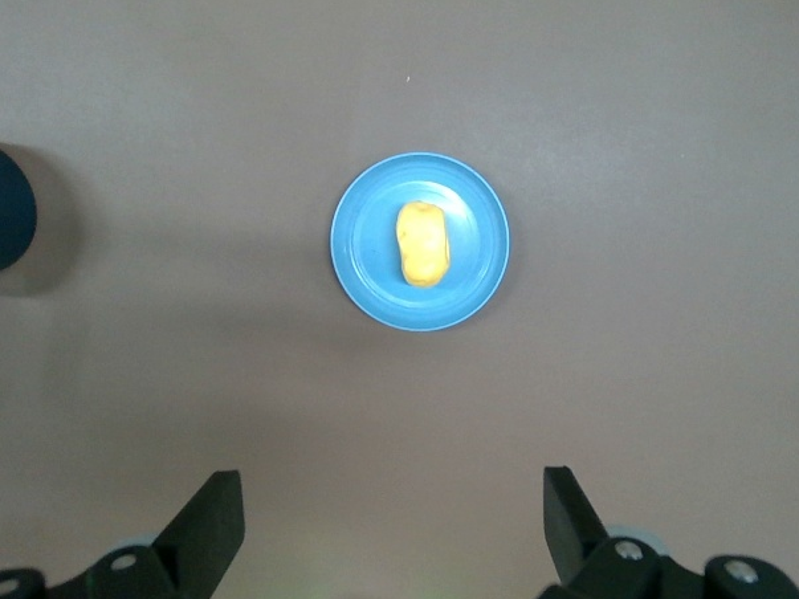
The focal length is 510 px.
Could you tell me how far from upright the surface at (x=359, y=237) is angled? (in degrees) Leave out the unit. 75
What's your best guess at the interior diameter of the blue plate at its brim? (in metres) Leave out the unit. 0.18
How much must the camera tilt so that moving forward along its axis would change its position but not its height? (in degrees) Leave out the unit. 78
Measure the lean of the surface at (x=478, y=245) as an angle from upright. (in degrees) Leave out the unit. 79
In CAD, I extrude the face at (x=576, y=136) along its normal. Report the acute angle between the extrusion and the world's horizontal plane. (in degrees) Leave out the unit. 90
